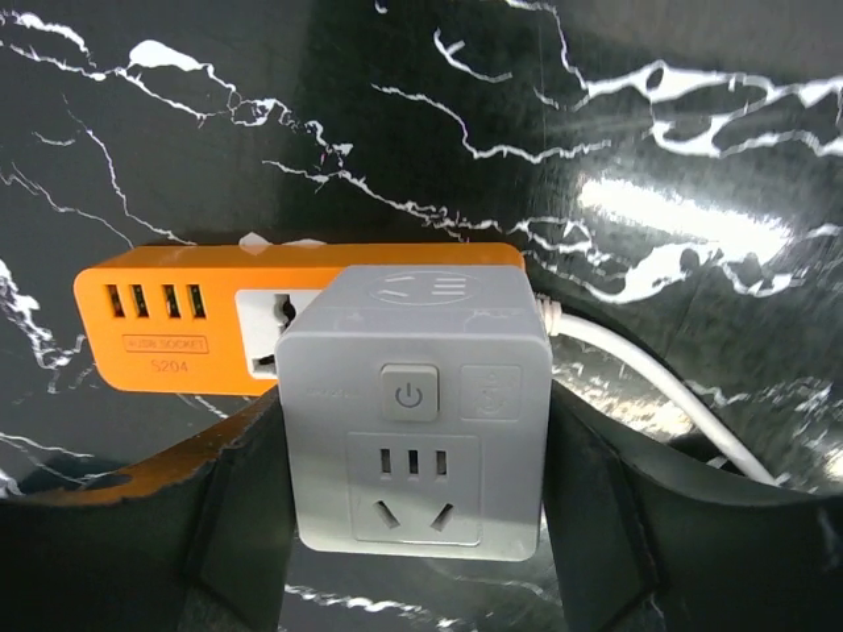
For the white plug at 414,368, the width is 58 mm.
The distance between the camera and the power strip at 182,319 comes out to 179 mm.
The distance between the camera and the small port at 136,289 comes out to 179 mm.
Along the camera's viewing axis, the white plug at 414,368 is 109 mm out.
